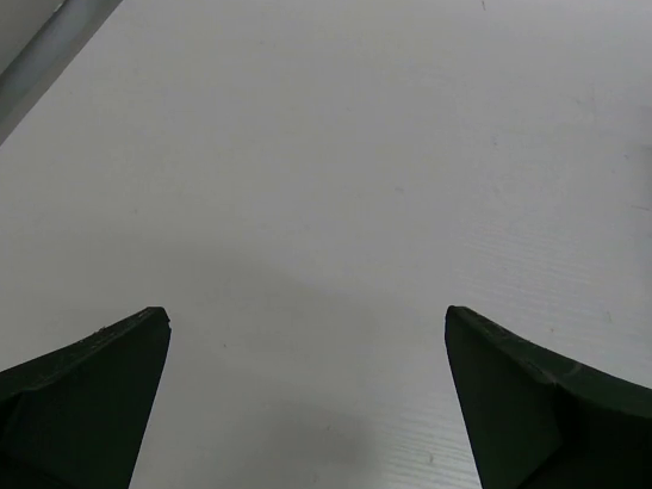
depth of the spot at pixel (x=163, y=59) relative to the spot at pixel (x=44, y=177), how much more
[centimetres] A rough figure will do. Digits only.
7
depth of the spot at pixel (x=123, y=8) relative to the spot at pixel (x=247, y=106), how much more
[centimetres] A rough figure will do. Digits only.
6
depth of the spot at pixel (x=311, y=39) relative to the spot at pixel (x=33, y=204), how much more
[centimetres] A rough figure will do. Digits only.
10
Find the distance between the spot at pixel (x=163, y=59) and the spot at pixel (x=311, y=39). [centimetres] A rough figure will do. Digits only.
11
Could you work out the distance between the spot at pixel (x=44, y=177) and the spot at pixel (x=247, y=106), in centimetres? A rough figure will do. Digits only.
13
the camera and the spot at pixel (x=99, y=272) more than 50cm apart?
Nope
